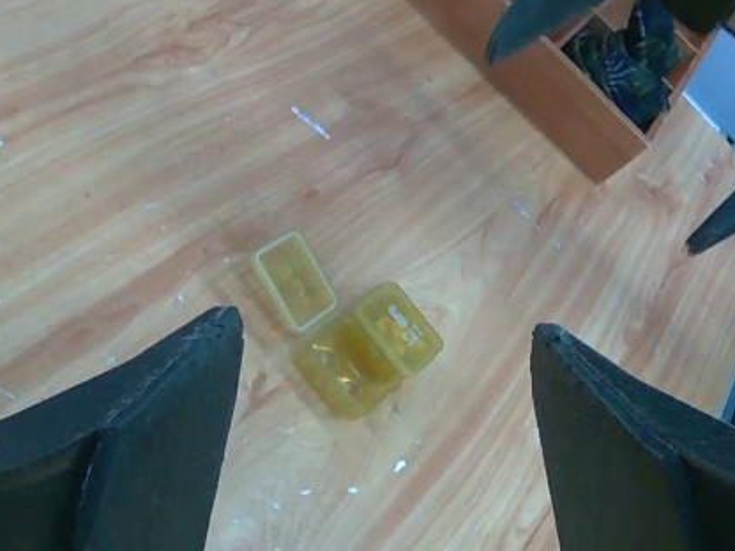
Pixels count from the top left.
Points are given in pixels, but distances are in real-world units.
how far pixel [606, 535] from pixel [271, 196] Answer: That's roughly 26.8 centimeters.
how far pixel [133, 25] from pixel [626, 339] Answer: That's roughly 33.1 centimeters.
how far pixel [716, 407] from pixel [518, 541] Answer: That's roughly 19.2 centimeters.
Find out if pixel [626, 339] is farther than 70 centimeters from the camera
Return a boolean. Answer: false
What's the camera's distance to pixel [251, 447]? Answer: Approximately 28.0 centimeters.
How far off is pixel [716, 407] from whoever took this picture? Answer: Roughly 43.0 centimeters.
